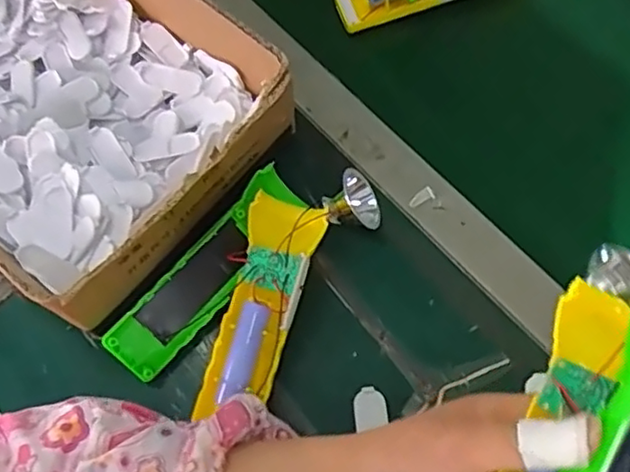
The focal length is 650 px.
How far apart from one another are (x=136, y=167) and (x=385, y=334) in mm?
199

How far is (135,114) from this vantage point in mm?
470

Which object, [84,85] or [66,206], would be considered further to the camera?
[84,85]

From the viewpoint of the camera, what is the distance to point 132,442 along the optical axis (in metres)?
0.337

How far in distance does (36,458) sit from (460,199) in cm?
31.3

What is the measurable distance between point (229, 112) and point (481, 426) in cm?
27.2

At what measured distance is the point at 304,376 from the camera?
0.411m

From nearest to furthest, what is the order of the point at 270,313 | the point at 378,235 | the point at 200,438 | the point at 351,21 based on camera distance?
1. the point at 200,438
2. the point at 270,313
3. the point at 378,235
4. the point at 351,21

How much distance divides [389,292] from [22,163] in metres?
0.262

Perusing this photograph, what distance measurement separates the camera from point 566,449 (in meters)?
0.271

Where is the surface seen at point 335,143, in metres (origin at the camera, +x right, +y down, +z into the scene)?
(0.015, -0.068, 0.479)

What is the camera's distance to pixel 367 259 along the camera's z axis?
0.446m

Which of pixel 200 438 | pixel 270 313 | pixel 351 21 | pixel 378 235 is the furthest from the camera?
pixel 351 21

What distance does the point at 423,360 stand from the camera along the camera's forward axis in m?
0.422

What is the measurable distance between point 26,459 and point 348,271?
226 millimetres

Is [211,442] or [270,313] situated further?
[270,313]

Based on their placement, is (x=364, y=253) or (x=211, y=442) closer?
(x=211, y=442)

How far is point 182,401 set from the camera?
0.427m

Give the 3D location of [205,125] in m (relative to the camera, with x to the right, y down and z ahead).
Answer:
(-0.076, -0.076, 0.445)

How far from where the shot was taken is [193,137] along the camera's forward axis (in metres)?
0.439

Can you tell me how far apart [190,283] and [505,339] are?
21.0cm

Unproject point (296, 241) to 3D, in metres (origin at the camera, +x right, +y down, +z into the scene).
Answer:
(-0.012, 0.004, 0.412)

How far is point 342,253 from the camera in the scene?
0.447 metres
